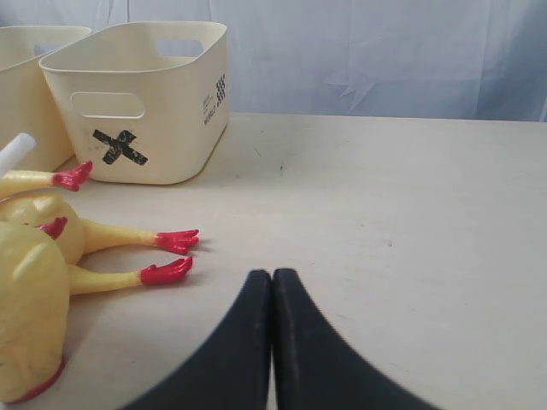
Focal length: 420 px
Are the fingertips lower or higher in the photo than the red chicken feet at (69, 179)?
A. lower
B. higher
A

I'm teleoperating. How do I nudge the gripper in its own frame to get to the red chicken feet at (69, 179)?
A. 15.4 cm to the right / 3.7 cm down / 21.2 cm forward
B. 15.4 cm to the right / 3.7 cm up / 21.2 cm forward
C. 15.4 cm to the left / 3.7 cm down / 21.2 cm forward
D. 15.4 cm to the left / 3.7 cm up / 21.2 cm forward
C

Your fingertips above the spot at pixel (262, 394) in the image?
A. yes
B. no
A

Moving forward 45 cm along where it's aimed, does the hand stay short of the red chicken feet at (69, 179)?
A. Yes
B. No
B

